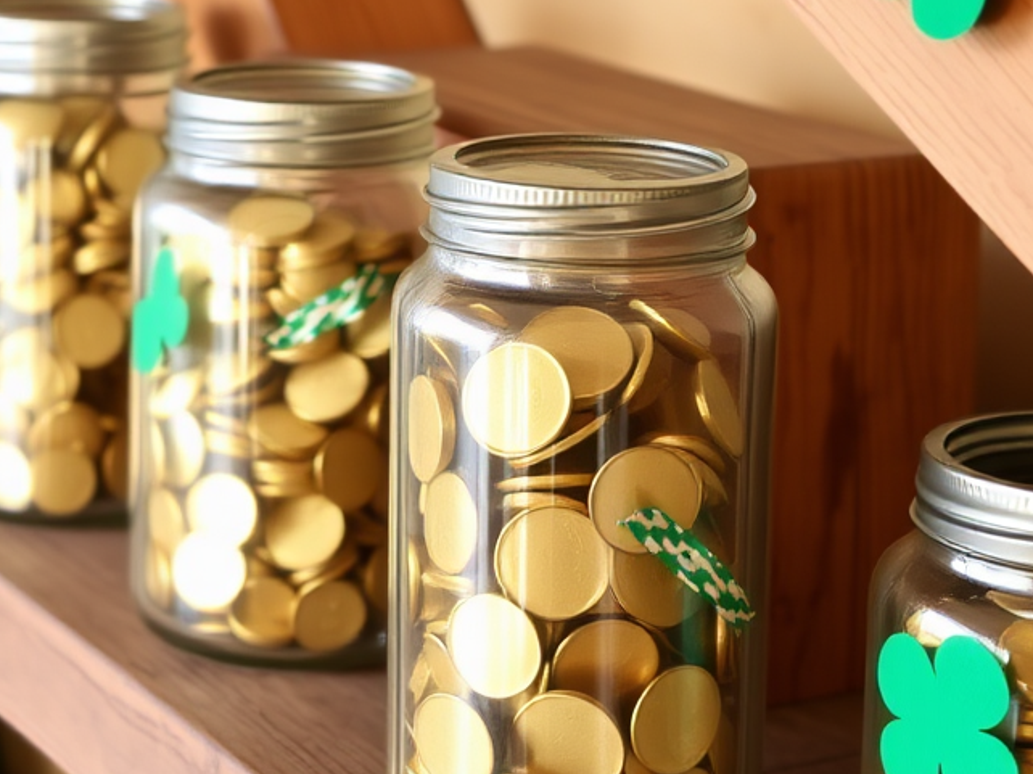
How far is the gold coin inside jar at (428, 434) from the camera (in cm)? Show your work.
Edges: (428, 376), (428, 481)
True size: about 3.3 cm
Size in pixels = 481 - 376 = 105 px
Focal length: about 2340 px
Depth = focal length * true size / size in pixels = 2340 * 3.3 / 105 = 73.5 cm
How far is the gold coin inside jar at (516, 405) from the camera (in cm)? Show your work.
Edges: (516, 340), (516, 456)
True size: about 3.4 cm
Size in pixels = 456 - 340 = 116 px
Depth = focal length * true size / size in pixels = 2340 * 3.4 / 116 = 68.6 cm
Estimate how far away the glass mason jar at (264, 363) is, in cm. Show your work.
Edges: (298, 60), (233, 657)
True size: about 23.5 cm
Size in pixels = sqrt((298 - 233)^2 + (657 - 60)^2) = 601 px
Depth = focal length * true size / size in pixels = 2340 * 23.5 / 601 = 91.5 cm
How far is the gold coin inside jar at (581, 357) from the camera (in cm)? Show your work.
Edges: (548, 308), (616, 387)
True size: about 3.1 cm
Size in pixels = sqrt((616 - 548)^2 + (387 - 308)^2) = 104 px
Depth = focal length * true size / size in pixels = 2340 * 3.1 / 104 = 69.8 cm
